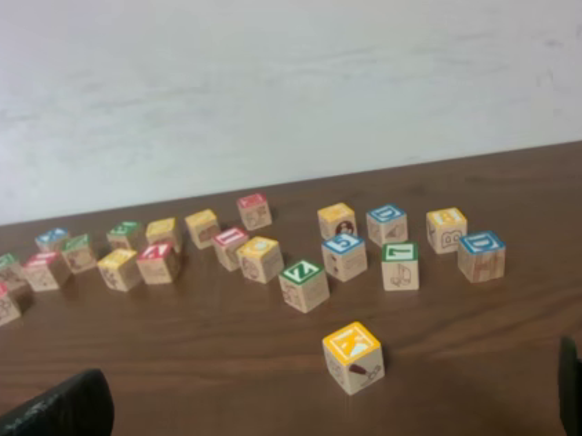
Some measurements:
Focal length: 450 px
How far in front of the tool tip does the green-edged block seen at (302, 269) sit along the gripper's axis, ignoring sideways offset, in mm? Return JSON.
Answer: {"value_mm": 267}
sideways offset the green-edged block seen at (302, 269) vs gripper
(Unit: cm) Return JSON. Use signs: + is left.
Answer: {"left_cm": 2}
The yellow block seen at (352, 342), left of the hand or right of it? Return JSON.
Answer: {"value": "right"}
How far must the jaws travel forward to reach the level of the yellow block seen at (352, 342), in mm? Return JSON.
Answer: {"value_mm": 176}
